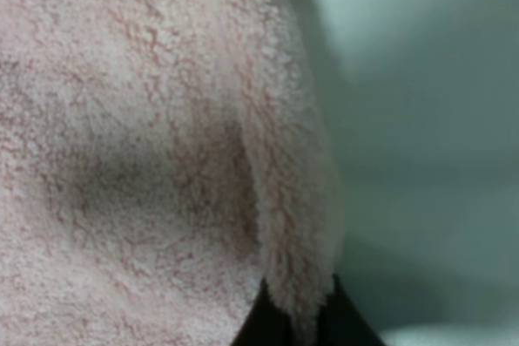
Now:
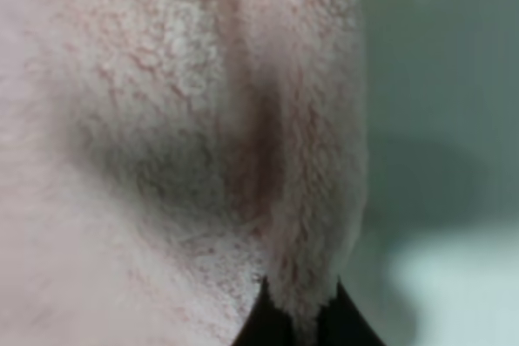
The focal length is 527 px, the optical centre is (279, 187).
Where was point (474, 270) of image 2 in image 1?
out of view
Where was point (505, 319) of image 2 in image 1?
out of view
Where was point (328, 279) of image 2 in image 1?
on the gripper
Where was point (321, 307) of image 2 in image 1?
on the gripper
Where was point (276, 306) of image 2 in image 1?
on the gripper
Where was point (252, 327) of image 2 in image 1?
on the gripper
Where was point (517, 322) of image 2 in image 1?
out of view
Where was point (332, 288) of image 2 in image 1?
on the gripper
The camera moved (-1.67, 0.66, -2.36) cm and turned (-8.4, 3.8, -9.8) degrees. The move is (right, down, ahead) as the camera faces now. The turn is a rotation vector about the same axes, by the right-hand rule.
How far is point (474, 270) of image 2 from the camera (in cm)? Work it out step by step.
Match in image 1: out of view, so can't triangulate
Depth by eye ≈ 15.2 cm
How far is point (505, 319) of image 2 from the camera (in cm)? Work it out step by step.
Match in image 1: out of view, so can't triangulate
Depth by eye ≈ 15.9 cm
